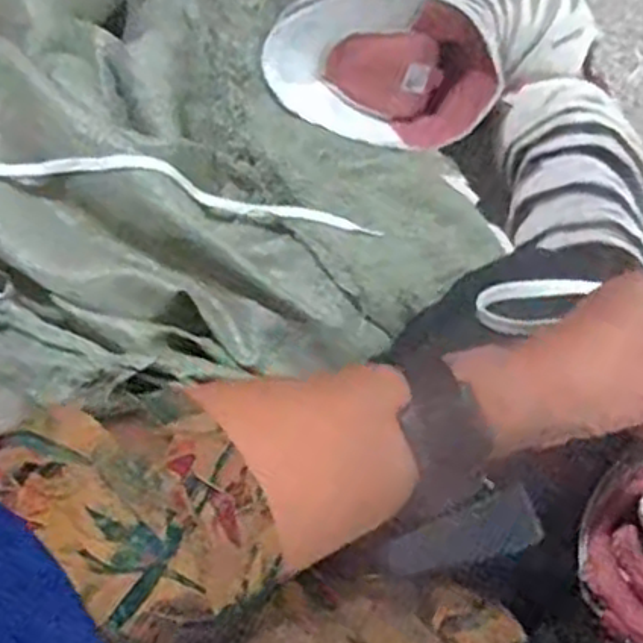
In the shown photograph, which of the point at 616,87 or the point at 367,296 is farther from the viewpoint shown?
the point at 616,87

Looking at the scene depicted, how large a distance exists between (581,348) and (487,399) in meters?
0.053

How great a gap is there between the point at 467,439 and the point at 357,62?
1.687ft

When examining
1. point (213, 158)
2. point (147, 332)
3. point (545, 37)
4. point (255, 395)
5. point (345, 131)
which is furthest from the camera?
point (545, 37)

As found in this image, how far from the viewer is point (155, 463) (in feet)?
1.027

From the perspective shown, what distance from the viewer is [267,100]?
757 millimetres

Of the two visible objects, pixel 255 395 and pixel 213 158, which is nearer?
pixel 255 395

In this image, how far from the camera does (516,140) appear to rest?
2.881 feet

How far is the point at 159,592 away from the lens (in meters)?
0.297

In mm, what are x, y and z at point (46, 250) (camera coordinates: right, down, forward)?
(-192, -49, 625)

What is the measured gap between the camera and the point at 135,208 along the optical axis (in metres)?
0.637

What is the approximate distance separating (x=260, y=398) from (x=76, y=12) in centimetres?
55.2

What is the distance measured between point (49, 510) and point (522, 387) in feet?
0.645

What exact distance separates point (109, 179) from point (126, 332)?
110 mm

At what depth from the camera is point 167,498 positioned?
30.9 centimetres

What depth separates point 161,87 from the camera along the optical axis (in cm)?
72.8

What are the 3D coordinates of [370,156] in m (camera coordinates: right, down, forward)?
(0.045, -0.148, 0.782)

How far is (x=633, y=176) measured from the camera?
2.630 ft

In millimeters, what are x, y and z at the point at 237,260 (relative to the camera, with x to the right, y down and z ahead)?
(-59, -44, 628)

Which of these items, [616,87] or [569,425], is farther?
[616,87]

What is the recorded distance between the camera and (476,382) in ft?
1.204

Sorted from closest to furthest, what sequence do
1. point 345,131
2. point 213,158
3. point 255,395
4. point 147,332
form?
point 255,395 → point 147,332 → point 213,158 → point 345,131

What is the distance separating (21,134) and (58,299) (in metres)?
0.141
